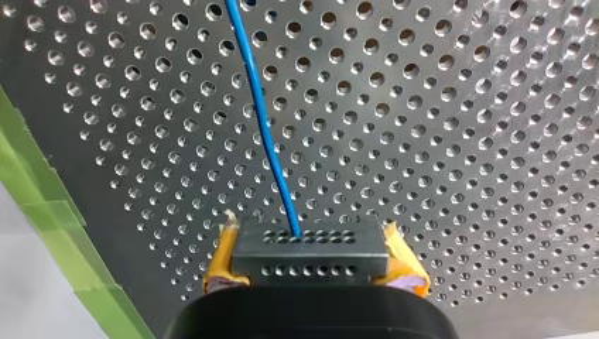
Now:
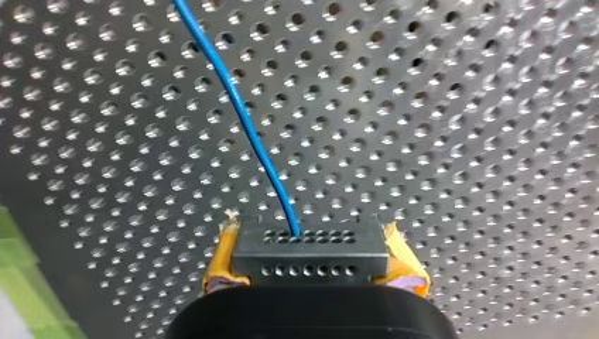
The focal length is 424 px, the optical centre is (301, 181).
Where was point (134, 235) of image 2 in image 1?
[183, 196]
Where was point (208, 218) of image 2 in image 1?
[256, 180]
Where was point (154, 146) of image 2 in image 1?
[207, 105]
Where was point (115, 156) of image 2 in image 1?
[167, 115]
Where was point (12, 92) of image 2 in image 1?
[66, 48]
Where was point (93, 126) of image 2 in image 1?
[147, 84]
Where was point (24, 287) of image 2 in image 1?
[71, 250]
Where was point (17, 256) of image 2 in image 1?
[65, 218]
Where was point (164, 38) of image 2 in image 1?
out of view
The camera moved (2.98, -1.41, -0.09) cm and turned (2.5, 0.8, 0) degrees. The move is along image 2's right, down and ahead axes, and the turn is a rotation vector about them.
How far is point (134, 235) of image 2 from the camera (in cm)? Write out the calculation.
Match in image 1: (183, 196)
Lens distortion: small
Corrected for the turn = (183, 196) rotated by (-2.5, -0.8, 0) degrees = (176, 215)
Parallax in x = 176 − 134 = 42 px
Pixels from centre = 176 − 301 = -125 px
Depth = (focal length × move right − pixels from centre × move ahead) / parallax = (424 × 2.98 − (-125) × (-0.09)) / 42 = (1263.52 − 11.25) / 42 = 1252.27 / 42 = 29.8 cm
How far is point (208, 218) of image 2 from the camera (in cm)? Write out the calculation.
Match in image 1: (256, 180)
Lens distortion: small
Corrected for the turn = (256, 180) rotated by (-2.5, -0.8, 0) degrees = (250, 199)
Parallax in x = 250 − 208 = 42 px
Pixels from centre = 250 − 301 = -51 px
Depth = (focal length × move right − pixels from centre × move ahead) / parallax = (424 × 2.98 − (-51) × (-0.09)) / 42 = (1263.52 − 4.59) / 42 = 1258.93 / 42 = 30.0 cm
